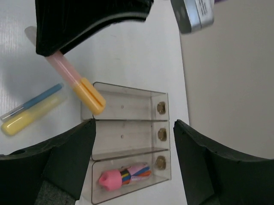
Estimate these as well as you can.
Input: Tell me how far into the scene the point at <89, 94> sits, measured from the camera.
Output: Roughly 0.189 metres.
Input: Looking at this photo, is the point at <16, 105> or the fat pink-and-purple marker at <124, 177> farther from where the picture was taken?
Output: The fat pink-and-purple marker at <124, 177>.
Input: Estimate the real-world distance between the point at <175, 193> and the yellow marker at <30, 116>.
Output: Roughly 0.484 metres.
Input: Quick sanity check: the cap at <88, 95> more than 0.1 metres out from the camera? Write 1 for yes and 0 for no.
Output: 1
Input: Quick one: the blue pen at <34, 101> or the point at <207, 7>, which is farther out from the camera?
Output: The blue pen at <34, 101>.
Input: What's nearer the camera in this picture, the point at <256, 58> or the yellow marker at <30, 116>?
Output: The yellow marker at <30, 116>.
